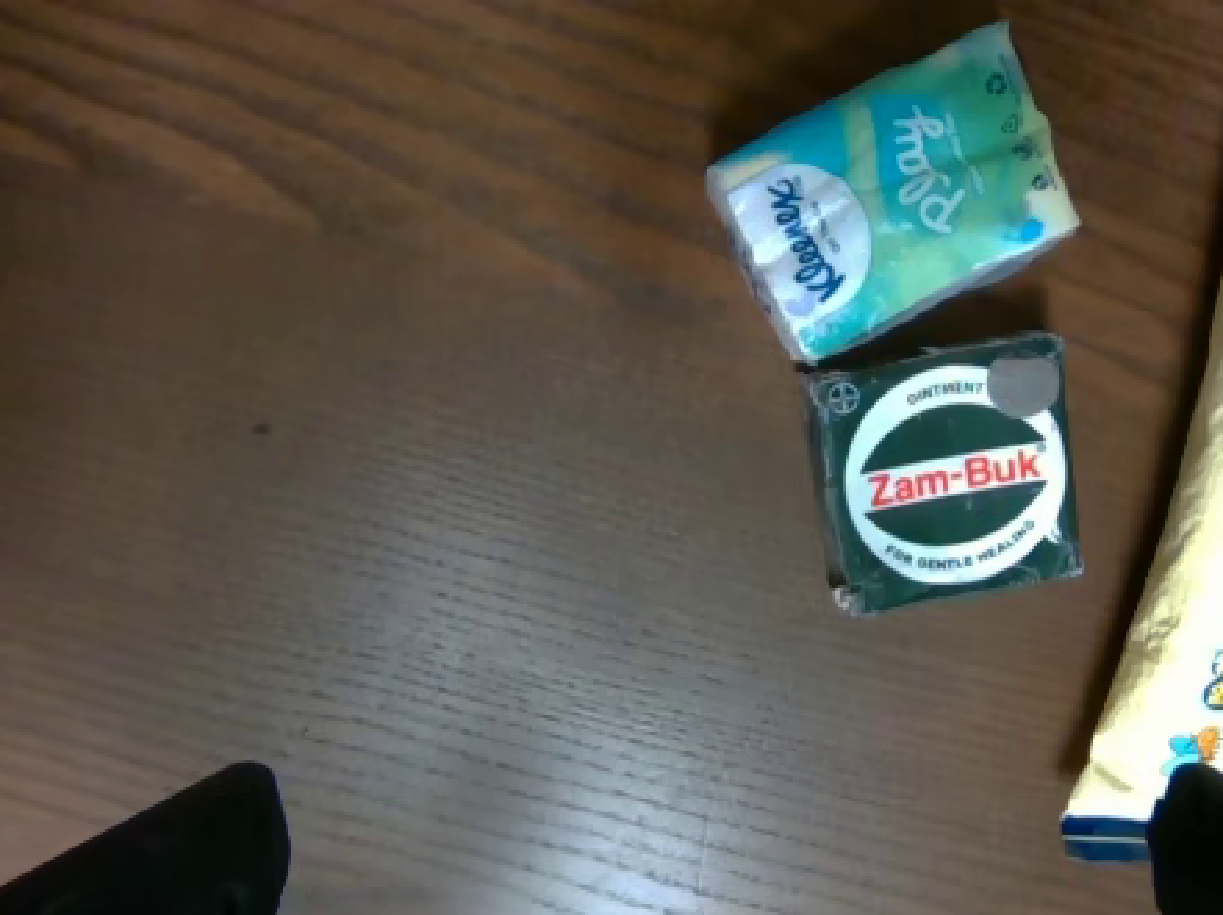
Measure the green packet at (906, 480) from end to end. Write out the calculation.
Actual span: about 6.4 cm
Opposite edges: (818, 496), (1070, 452)
Span in the image = sqrt((1070 - 818)^2 + (496 - 452)^2) = 256 px
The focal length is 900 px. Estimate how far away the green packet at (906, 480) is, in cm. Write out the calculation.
Depth = focal length * actual span / span in the image = 900 * 6.4 / 256 = 22.5 cm
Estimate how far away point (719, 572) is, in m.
0.253
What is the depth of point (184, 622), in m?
0.249
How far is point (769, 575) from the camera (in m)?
0.254
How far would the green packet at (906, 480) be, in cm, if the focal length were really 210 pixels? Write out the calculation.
Depth = focal length * actual span / span in the image = 210 * 6.4 / 256 = 5.2 cm
